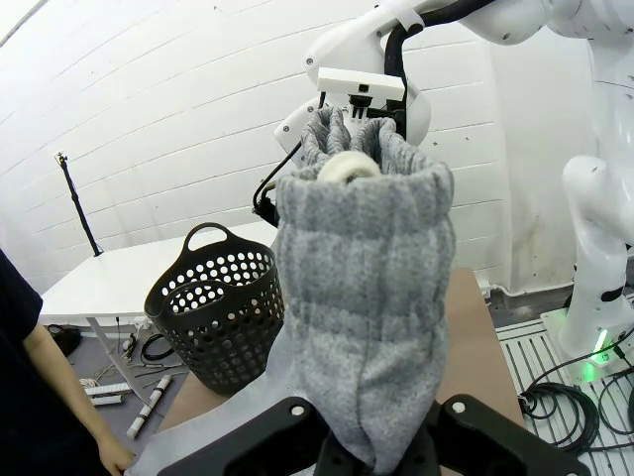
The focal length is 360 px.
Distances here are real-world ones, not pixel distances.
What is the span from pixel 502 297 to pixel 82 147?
2687 mm

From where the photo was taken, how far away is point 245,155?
68.15 inches

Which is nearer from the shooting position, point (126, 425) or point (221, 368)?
point (221, 368)

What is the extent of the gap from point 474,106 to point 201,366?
1.573m

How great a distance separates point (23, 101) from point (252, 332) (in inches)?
100.77

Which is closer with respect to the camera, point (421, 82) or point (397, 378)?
point (397, 378)

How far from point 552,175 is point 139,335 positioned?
111.17 inches

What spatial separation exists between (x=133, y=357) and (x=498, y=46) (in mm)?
2817

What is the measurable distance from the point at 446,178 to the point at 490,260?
1.951m

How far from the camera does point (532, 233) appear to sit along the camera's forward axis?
1666 millimetres

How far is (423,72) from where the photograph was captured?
1469 millimetres

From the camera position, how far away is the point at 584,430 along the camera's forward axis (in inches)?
16.56

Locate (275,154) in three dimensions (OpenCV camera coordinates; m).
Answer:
(-0.195, -0.432, 1.710)

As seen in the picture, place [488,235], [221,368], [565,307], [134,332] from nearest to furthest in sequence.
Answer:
1. [221,368]
2. [565,307]
3. [488,235]
4. [134,332]

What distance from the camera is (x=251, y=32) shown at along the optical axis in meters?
1.494

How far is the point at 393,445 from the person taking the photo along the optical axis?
0.260ft

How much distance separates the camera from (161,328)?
501mm

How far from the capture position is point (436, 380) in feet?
0.270

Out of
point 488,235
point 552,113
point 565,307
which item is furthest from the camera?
point 488,235

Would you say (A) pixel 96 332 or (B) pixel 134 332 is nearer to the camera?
(A) pixel 96 332

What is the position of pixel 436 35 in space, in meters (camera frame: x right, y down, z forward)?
(0.553, -0.950, 1.386)

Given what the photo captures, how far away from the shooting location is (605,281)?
0.477 metres

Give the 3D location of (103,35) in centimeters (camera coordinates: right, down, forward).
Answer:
(-121.5, -118.7, 154.5)
